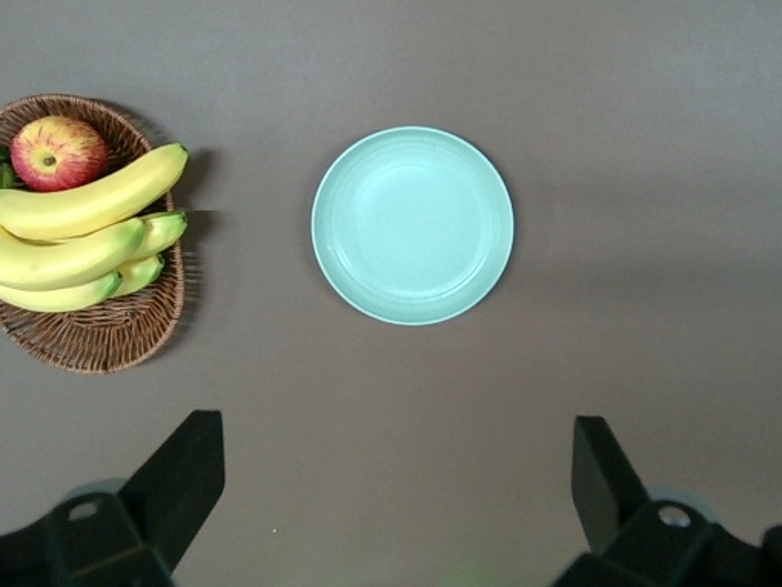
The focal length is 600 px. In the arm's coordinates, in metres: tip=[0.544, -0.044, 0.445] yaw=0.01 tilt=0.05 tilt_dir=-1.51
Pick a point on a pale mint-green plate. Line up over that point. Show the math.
Pale mint-green plate: pixel (412, 211)
Where the gripper would land: (425, 225)
Error right in the picture: about -0.013 m
Error up in the picture: about 0.015 m
Picture right, in the arm's axes = (cos(yaw), sin(yaw)) = (cos(0.01), sin(0.01)) = (1.000, 0.010)
Picture up, in the arm's axes = (-sin(yaw), cos(yaw)) = (-0.010, 1.000)
Move = error right * picture right + error up * picture up = -0.013 * (1.000, 0.010) + 0.015 * (-0.010, 1.000) = (-0.013, 0.015) m
Target = tip + move = (0.544, -0.044) + (-0.013, 0.015) = (0.531, -0.029) m
Length of the move = sqrt((-0.013)^2 + 0.015^2) = 0.01985 m
Lined up before the move (within 0.02 m)? 0.01985 < 0.02, so yes
